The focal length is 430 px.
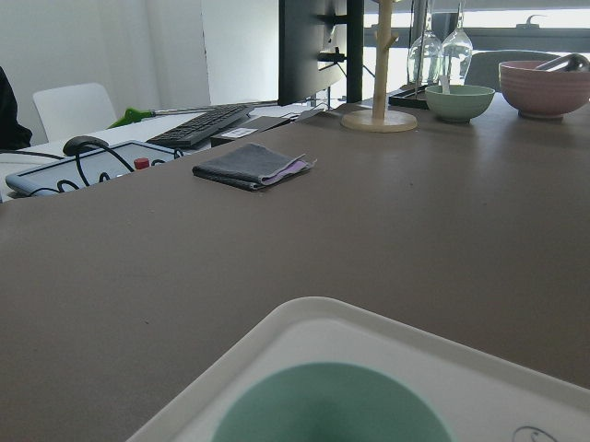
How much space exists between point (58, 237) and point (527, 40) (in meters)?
2.506

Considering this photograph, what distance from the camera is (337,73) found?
3.813ft

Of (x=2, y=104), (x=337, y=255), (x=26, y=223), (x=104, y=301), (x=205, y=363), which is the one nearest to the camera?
(x=205, y=363)

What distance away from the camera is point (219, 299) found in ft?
1.095

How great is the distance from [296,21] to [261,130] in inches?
9.31

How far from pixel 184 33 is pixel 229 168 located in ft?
6.313

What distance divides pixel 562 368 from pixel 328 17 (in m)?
0.958

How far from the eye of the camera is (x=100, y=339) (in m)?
0.295

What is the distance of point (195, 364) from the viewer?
0.893ft

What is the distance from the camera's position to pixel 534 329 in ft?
0.972

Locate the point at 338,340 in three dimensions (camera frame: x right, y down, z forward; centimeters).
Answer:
(2.9, 7.8, 28.6)

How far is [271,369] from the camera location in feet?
0.864

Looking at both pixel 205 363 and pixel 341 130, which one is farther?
pixel 341 130

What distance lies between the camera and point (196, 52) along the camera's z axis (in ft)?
7.305

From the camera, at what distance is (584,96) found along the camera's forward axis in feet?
2.663

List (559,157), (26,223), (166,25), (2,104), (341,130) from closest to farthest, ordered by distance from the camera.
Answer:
1. (26,223)
2. (559,157)
3. (341,130)
4. (2,104)
5. (166,25)

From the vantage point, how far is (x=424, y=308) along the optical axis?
1.049 ft

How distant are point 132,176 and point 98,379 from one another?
1.268 ft

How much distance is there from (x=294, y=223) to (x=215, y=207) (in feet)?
0.335

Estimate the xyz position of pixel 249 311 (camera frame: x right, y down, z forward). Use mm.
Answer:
(-34, 66, 320)

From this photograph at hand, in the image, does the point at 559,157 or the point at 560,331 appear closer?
the point at 560,331

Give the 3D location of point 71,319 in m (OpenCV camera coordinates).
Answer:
(-0.164, 0.071, 0.314)
